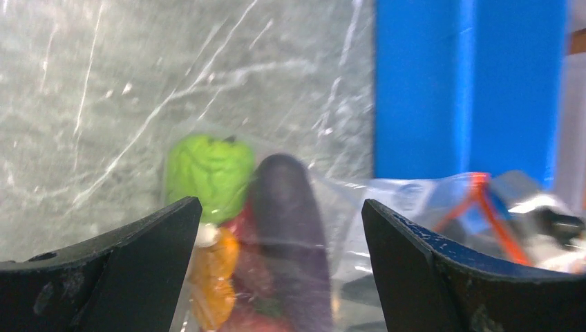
The extra depth of point x=350, y=100 over point x=278, y=144 is 0.056 metres.
The distance from the camera to point x=458, y=167 is 0.276 metres.
The camera sees point x=345, y=30 at a depth of 0.347 metres.
Relative to the camera, point x=146, y=185 sits at a depth of 0.237 metres.
In this image, the depth of point x=408, y=286 is roughly 0.091 metres.
From the viewpoint of this photo, point x=421, y=247 is 0.085 metres away.
